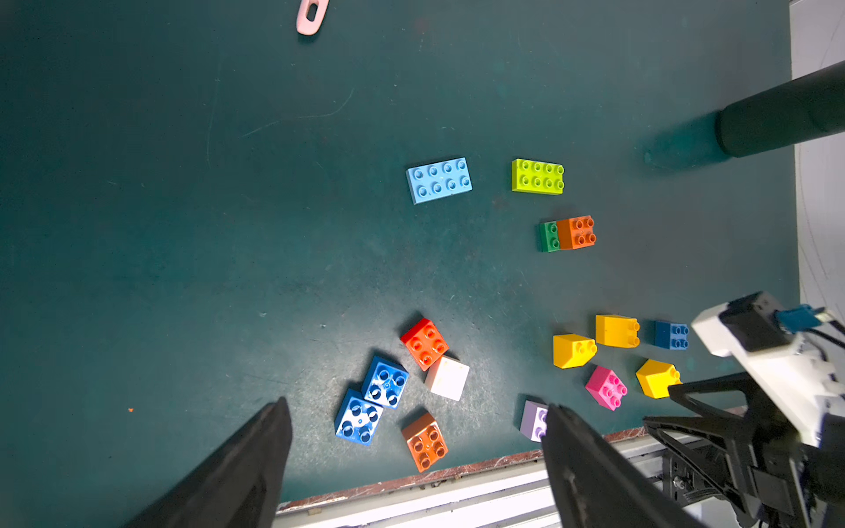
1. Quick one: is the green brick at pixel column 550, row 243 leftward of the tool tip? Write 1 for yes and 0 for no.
0
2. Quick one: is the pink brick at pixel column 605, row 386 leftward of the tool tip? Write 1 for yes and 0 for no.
0
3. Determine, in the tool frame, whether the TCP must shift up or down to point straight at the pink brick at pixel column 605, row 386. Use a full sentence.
For pointing at the pink brick at pixel column 605, row 386, the required vertical shift in the gripper's frame is down.
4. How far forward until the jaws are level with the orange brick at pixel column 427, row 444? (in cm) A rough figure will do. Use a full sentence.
Only counting the approach direction, the orange brick at pixel column 427, row 444 is forward of the fingertip plane by 11 cm.
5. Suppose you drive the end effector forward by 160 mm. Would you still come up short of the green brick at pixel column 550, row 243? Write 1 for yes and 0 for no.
1
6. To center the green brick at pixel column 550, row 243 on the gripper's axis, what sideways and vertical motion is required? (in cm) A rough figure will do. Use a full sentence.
The in-plane displacement from the gripper axis to the green brick at pixel column 550, row 243 amounts to 15 cm right and 5 cm down.
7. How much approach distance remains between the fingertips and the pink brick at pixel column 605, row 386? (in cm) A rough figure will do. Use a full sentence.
To be level with the pink brick at pixel column 605, row 386, the gripper must still advance 18 cm.
